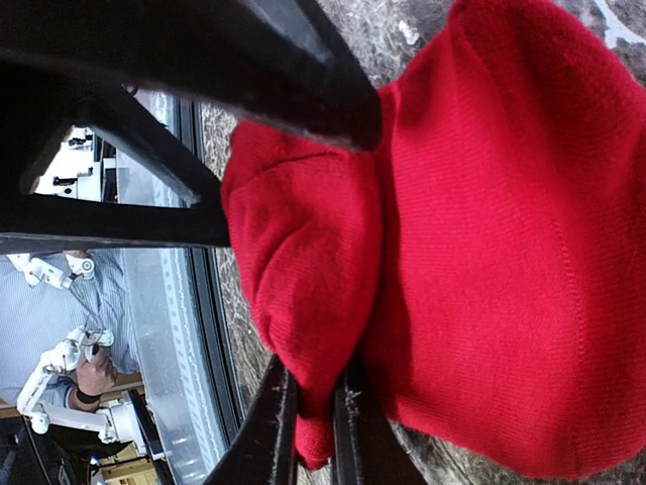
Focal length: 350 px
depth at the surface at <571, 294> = 0.043 meters
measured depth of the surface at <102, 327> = 0.782 meters
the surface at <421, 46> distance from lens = 0.067 meters
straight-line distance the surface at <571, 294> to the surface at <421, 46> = 0.060 meters
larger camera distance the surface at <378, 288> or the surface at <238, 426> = the surface at <238, 426>
